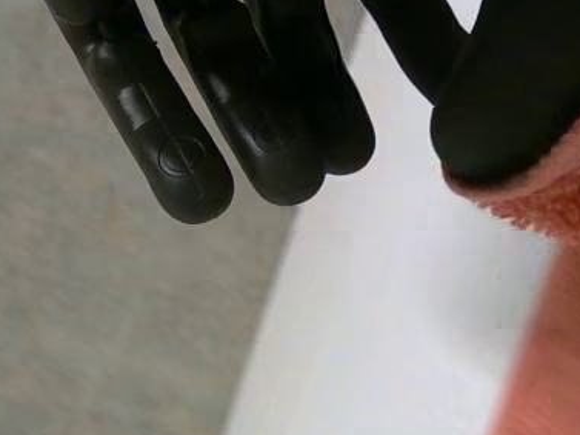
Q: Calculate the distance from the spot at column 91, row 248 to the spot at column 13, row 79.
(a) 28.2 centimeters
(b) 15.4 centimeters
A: b
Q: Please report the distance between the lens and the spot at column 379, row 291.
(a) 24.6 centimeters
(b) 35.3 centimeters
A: b
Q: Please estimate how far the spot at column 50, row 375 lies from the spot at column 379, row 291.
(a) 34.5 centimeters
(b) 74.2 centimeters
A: a
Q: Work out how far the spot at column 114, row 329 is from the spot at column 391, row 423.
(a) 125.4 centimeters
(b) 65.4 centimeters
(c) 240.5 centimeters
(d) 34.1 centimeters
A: d
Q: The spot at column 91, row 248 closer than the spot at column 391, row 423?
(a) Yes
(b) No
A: b
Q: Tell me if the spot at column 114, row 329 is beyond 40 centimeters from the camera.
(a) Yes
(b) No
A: a
